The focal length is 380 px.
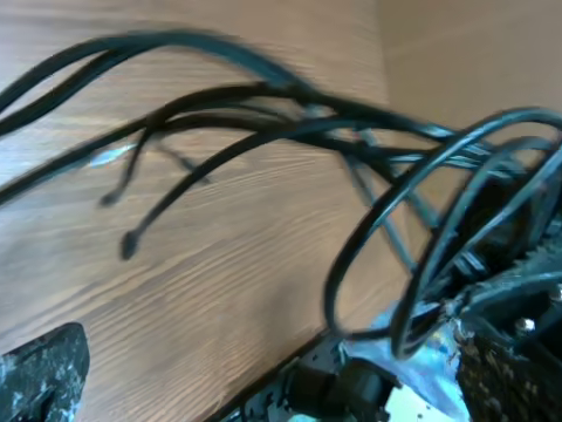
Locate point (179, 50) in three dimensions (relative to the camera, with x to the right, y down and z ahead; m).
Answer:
(-0.125, -0.197, 0.468)

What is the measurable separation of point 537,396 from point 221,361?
46.1 centimetres

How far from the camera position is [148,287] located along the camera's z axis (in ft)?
1.358

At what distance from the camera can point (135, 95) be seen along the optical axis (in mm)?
418

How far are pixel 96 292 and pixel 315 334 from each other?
0.382m

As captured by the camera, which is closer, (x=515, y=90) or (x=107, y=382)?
(x=107, y=382)

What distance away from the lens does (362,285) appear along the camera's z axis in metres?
0.774

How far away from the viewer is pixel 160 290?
0.426 m

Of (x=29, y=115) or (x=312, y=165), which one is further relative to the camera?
(x=312, y=165)

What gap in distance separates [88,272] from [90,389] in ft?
0.367

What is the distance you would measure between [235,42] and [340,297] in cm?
46.8

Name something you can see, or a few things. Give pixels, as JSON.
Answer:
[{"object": "cords", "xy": [254, 117]}]

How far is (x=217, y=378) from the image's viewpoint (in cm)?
47.7

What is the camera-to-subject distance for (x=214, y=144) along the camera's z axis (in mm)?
501

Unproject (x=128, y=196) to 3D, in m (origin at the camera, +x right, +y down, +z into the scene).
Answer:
(-0.163, -0.016, 0.403)

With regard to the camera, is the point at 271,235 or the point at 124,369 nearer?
the point at 124,369

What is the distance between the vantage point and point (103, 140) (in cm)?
38.8

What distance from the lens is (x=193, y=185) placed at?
47.0cm
